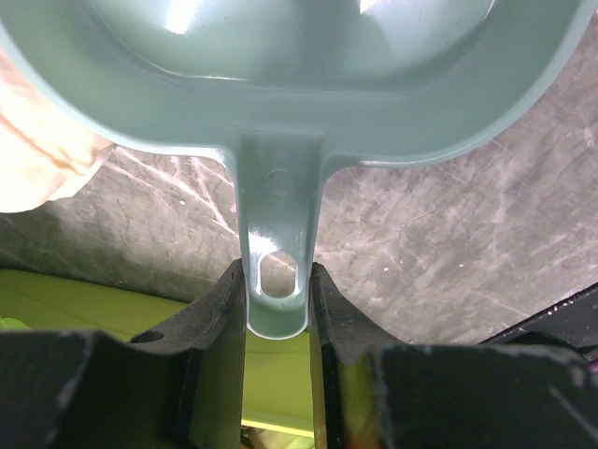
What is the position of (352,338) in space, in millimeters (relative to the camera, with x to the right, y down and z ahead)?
(12, 23, 77)

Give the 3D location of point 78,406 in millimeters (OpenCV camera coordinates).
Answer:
(-21, 17, 35)

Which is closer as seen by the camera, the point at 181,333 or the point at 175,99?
the point at 181,333

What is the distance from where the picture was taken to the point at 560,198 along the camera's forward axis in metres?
0.177

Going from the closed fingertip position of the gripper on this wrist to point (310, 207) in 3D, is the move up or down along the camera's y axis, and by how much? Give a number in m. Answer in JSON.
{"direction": "up", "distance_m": 0.024}

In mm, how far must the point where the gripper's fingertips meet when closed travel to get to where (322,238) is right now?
65

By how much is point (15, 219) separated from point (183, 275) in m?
0.104

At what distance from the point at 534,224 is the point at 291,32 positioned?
0.161m

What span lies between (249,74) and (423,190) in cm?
10.4

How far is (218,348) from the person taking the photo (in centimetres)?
7.9

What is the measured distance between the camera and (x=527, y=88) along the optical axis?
0.088 meters

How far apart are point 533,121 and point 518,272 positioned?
4.21 inches

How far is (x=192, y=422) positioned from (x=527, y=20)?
0.400 feet

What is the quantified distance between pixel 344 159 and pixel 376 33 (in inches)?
1.66

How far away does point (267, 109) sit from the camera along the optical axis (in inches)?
4.23

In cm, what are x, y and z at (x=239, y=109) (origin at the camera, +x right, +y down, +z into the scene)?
(-1.7, -3.4, 10.7)

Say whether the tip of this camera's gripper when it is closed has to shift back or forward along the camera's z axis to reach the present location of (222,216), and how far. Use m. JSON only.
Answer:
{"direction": "forward", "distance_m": 0.053}

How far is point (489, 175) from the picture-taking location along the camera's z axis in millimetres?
170

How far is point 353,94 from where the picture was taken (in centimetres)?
11.6

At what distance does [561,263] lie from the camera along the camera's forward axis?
0.691 feet

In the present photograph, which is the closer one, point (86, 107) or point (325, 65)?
point (86, 107)

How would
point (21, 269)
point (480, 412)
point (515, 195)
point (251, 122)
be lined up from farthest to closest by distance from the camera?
point (21, 269) > point (515, 195) > point (251, 122) > point (480, 412)

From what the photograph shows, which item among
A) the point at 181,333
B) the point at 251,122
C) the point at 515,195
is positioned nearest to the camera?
the point at 181,333

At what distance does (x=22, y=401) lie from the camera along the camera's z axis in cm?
3.0

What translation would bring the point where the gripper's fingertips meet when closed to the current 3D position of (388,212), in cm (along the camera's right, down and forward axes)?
(5.3, -2.5, 4.3)

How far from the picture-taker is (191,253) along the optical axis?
0.748 ft

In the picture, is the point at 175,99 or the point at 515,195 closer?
the point at 175,99
